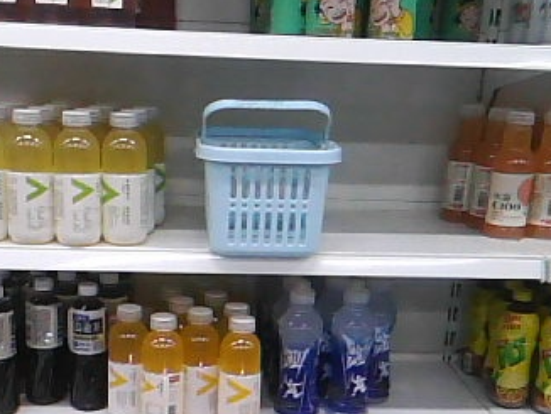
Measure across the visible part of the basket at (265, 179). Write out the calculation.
True size ≈ 16.9 cm
Edges: (203, 179), (328, 179)
Size in the image = 328 − 203 = 125 px
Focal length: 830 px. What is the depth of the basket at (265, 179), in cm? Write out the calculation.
Distance from the camera = focal length × true size ÷ size in the image = 830 × 16.9 ÷ 125 = 112.2 cm
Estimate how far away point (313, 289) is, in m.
1.378
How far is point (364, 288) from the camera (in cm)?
131.5
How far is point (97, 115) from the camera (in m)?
1.207
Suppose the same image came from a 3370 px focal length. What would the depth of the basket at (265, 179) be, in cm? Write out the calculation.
Distance from the camera = focal length × true size ÷ size in the image = 3370 × 16.9 ÷ 125 = 455.6 cm
